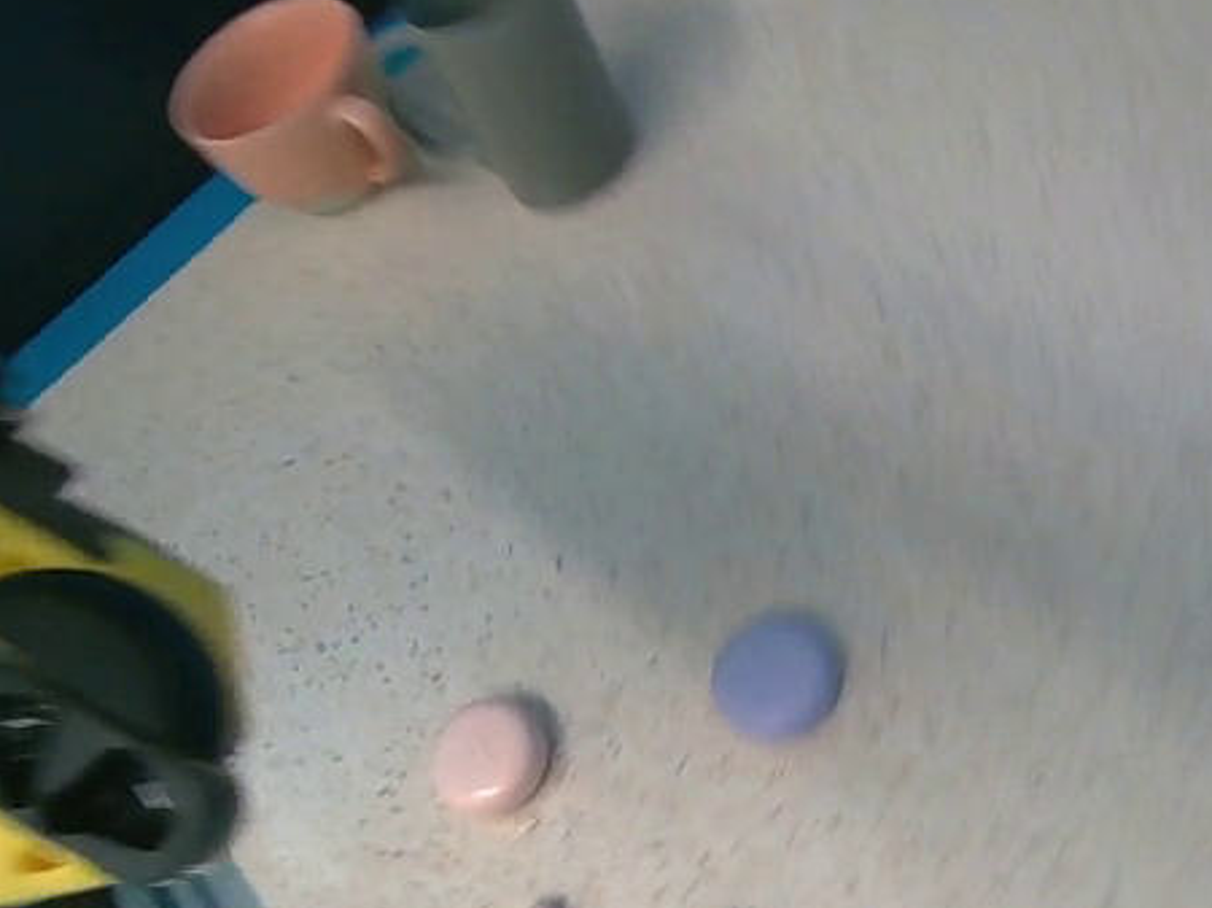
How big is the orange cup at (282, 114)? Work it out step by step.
True size ≈ 12.3 cm
Edge pixels: (246, 11), (316, 212)
Size in the image = sqrt((316 - 246)^2 + (212 - 11)^2) = 213 px
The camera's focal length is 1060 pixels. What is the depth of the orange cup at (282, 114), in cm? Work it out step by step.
Depth = focal length * true size / size in the image = 1060 * 12.3 / 213 = 61.2 cm
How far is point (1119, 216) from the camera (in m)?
0.47
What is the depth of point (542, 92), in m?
0.51
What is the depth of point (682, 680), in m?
0.43
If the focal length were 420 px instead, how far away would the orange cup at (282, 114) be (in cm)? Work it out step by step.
Depth = focal length * true size / size in the image = 420 * 12.3 / 213 = 24.3 cm
